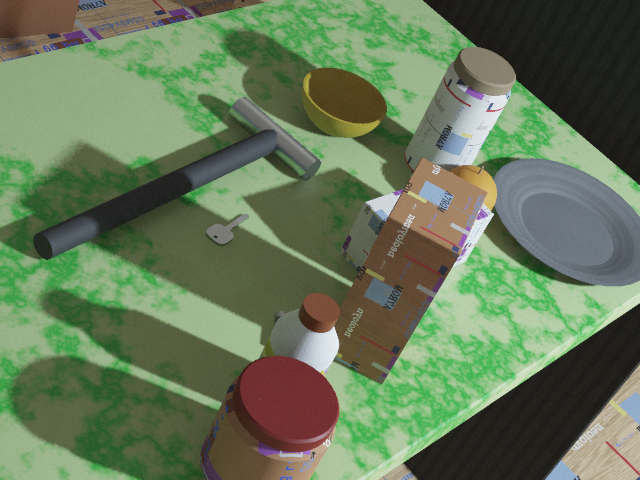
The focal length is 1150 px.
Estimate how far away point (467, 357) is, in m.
1.08
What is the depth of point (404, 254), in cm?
93.3
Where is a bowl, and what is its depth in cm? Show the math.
Pixel: (342, 102)
Edge pixels: (303, 84), (379, 123)
Size in pixels = √((379 - 303)² + (123 - 84)²) = 85 px
Actual size ≈ 9.6 cm
Depth = focal length × actual size / size in pixels = 1150 × 9.6 / 85 = 129.9 cm
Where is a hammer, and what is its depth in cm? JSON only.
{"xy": [183, 180], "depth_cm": 109.0}
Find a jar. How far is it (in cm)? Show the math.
Pixel: (271, 423)
Edge pixels: (221, 405), (324, 452)
Size in pixels = √((324 - 221)² + (452 - 405)²) = 113 px
Actual size ≈ 8.3 cm
Depth = focal length × actual size / size in pixels = 1150 × 8.3 / 113 = 84.5 cm
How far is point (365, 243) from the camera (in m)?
1.10
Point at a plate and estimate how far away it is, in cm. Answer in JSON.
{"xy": [570, 221], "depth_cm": 129.1}
